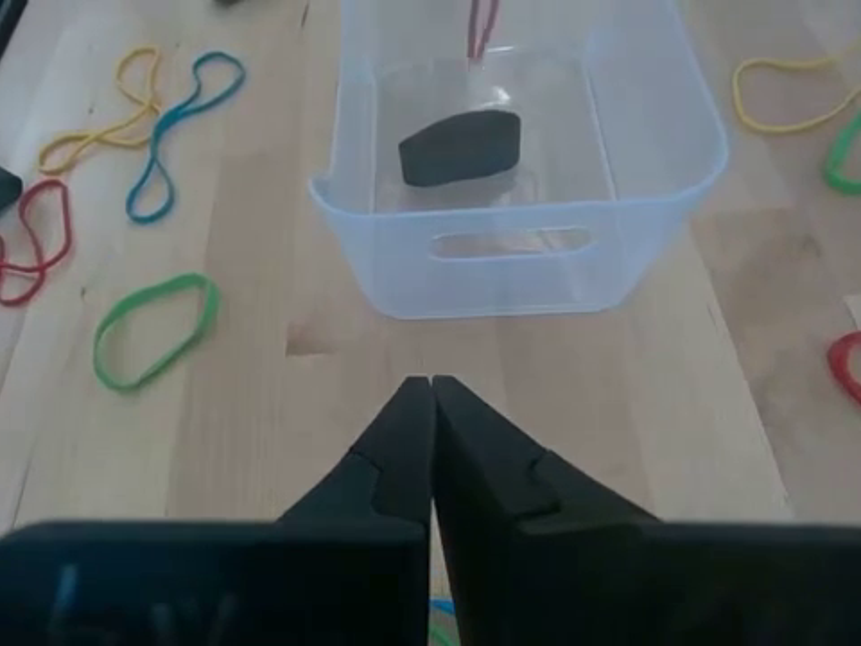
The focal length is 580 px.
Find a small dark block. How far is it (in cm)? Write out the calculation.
Position in the image: (467, 146)
Opposite edges: (401, 159), (519, 136)
Size in pixels = √((519 - 401)² + (159 - 136)²) = 120 px
Actual size ≈ 5.8 cm
Distance from the camera = focal length × actual size / size in pixels = 580 × 5.8 / 120 = 28.0 cm
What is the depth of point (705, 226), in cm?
26.3
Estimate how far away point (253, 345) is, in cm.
26.6
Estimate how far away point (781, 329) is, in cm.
23.4
